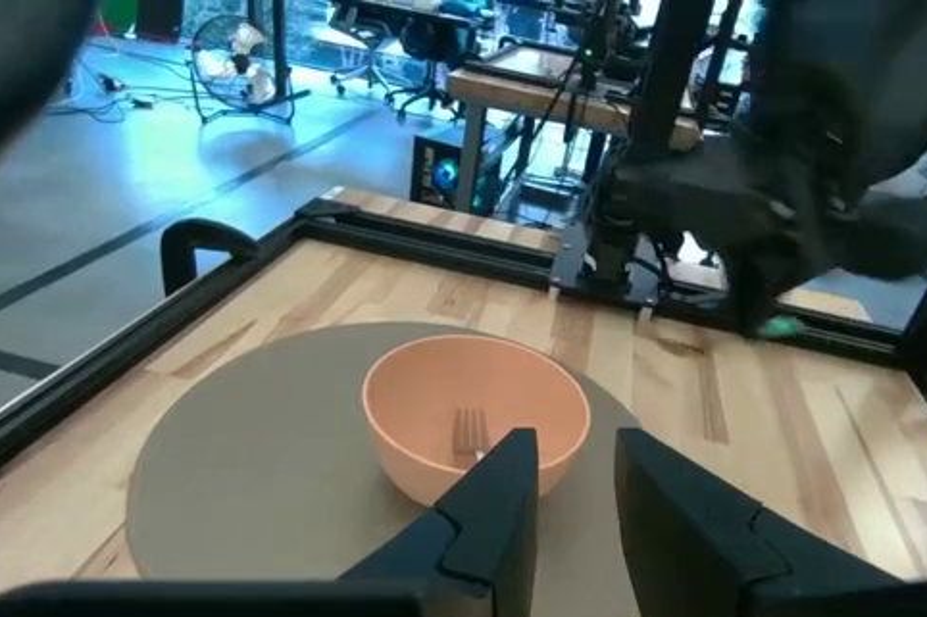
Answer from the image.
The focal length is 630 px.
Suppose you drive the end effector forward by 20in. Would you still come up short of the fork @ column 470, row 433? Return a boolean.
False
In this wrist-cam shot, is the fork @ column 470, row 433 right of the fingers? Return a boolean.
False
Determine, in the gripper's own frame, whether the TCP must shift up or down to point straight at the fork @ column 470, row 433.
Down
